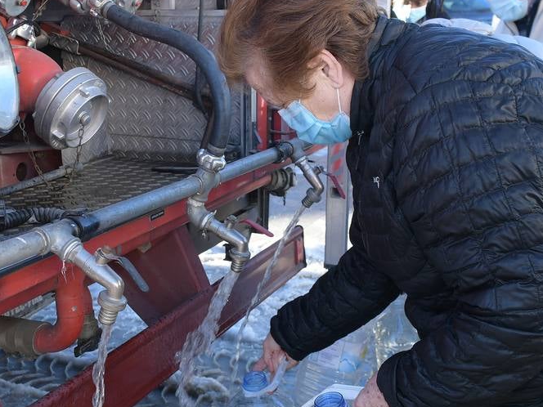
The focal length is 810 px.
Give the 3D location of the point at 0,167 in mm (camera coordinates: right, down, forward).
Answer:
(-1031, -137, 3081)

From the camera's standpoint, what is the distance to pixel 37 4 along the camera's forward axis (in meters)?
3.25

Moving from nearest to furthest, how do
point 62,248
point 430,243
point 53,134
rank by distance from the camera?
point 430,243, point 62,248, point 53,134

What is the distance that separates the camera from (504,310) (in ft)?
4.64

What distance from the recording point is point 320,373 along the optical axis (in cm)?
335

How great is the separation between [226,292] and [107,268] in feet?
3.50

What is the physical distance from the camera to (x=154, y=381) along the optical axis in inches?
107

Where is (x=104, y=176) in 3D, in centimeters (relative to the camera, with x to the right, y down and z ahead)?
(-68, -11, 327)

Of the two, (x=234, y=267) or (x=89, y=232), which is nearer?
(x=89, y=232)

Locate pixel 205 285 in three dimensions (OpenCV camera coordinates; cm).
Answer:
(-25, 32, 309)

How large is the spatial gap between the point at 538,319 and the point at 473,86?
43 centimetres

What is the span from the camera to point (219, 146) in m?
2.63

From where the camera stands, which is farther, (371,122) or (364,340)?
(364,340)

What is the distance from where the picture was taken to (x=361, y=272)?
204 centimetres

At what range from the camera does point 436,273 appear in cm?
162

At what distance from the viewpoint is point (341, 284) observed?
2.08 metres

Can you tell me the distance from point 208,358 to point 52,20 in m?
1.72

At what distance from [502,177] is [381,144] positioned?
26 cm

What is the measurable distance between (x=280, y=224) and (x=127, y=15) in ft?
11.1

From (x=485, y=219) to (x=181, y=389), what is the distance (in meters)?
1.61

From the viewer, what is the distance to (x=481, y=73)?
1466 mm

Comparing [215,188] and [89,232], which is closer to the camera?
[89,232]

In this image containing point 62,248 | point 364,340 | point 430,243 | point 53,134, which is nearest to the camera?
point 430,243
